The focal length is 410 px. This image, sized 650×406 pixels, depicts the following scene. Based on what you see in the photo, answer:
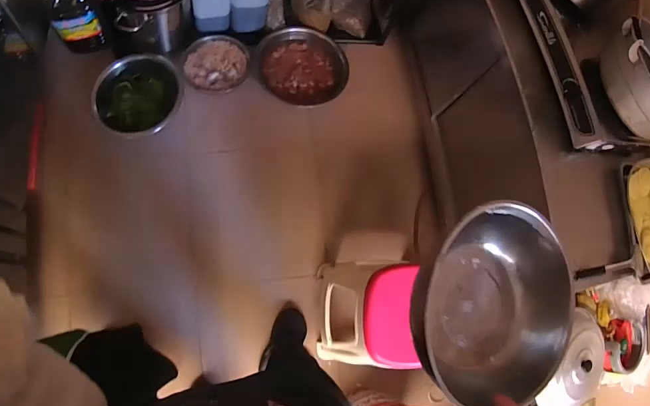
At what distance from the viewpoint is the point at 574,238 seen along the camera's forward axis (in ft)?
3.23

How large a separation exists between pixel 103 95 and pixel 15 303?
3.995ft

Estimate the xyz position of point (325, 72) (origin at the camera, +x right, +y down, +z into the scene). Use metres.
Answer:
(0.011, -0.547, 1.666)

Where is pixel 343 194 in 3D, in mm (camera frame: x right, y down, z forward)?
(74, -35, 1600)

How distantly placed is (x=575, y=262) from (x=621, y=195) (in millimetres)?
246

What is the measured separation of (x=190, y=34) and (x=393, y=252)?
47.28 inches

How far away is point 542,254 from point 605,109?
70.2 cm

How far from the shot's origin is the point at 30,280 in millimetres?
1177

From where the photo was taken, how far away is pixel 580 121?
0.93 meters

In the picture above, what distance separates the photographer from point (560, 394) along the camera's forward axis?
0.89 meters

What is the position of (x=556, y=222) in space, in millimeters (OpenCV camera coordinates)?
(625, 42, 974)

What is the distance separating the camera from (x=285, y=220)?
61.15 inches

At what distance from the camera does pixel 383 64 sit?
172.4 cm

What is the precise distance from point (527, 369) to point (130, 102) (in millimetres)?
1535

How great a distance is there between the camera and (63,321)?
4.089 ft

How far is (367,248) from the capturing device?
1559mm

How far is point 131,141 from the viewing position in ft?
4.65

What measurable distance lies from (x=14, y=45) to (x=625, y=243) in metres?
2.16
